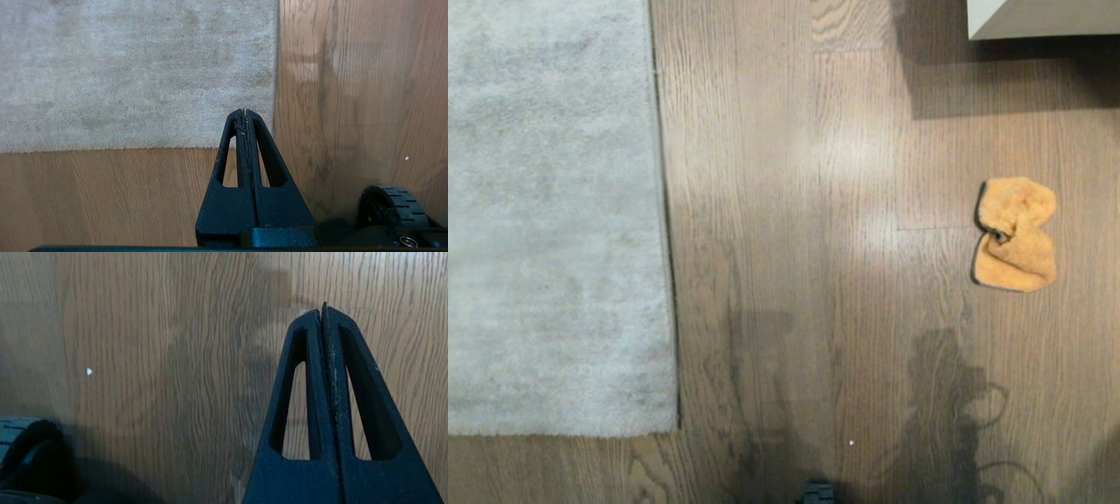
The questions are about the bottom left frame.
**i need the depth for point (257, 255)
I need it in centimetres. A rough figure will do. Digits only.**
47

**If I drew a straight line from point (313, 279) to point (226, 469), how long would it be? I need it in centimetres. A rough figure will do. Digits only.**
27

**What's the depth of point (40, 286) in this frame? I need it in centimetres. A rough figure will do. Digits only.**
53

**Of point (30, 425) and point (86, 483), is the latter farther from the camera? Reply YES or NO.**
YES

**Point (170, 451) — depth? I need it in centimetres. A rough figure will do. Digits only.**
57

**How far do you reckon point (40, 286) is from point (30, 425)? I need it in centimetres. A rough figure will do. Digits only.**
16

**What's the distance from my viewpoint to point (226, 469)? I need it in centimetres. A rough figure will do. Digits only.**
57

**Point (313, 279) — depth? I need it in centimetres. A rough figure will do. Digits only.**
47

